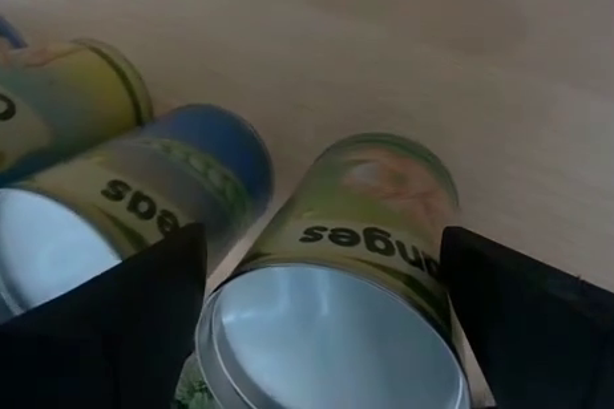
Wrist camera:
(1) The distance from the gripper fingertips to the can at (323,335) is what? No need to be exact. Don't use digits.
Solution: two centimetres
